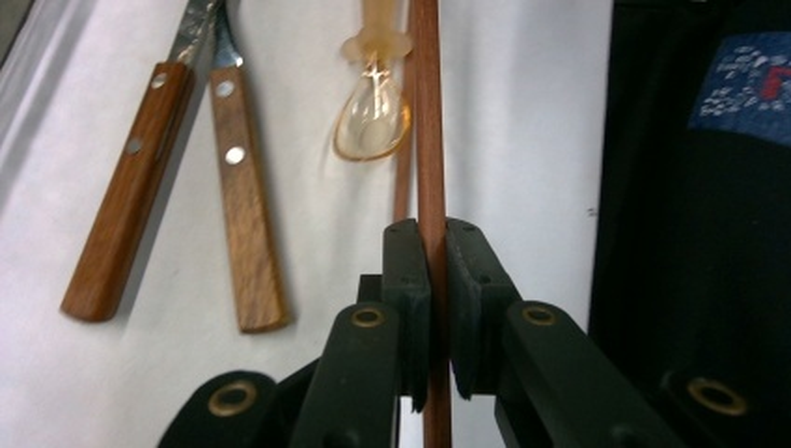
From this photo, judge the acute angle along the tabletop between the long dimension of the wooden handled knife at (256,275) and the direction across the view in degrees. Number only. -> 76
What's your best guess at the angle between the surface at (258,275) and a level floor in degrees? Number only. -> 5
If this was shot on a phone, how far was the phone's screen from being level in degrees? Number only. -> 15
